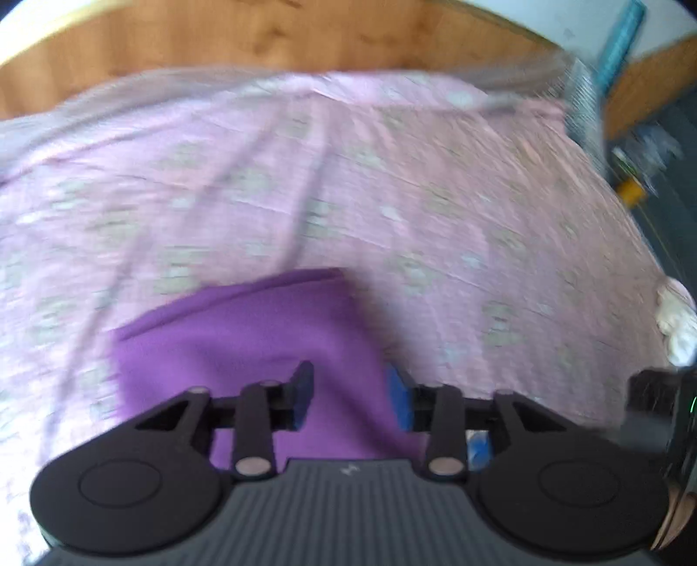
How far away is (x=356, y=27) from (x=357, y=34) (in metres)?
0.015

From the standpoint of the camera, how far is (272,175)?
1.230ft

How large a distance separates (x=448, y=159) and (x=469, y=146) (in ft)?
0.260

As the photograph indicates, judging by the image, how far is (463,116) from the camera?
0.552 meters

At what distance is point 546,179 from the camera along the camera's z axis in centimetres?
52.1

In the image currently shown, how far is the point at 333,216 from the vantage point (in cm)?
36.4

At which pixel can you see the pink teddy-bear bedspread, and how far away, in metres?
(458, 209), 0.414 metres

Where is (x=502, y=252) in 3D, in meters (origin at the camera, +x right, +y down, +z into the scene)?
(0.200, -0.057, 0.396)

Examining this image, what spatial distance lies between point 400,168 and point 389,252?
0.498ft

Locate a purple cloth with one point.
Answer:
(261, 330)

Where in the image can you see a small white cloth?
(677,322)

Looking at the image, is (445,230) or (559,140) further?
(559,140)

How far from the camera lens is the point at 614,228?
1.707 feet

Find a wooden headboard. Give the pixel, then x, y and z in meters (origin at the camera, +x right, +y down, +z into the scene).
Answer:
(261, 39), at (-0.136, -0.389, 0.365)

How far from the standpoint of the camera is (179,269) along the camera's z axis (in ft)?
0.974

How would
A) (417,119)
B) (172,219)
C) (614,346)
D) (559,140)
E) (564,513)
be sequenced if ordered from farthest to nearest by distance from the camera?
1. (559,140)
2. (417,119)
3. (614,346)
4. (172,219)
5. (564,513)

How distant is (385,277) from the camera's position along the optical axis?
0.341 m

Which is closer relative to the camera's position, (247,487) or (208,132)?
(247,487)

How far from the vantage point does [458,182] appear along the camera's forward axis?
0.443 metres

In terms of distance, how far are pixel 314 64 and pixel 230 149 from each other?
228 mm

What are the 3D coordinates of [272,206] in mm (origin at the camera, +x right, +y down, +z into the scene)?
(-89, -102, 354)
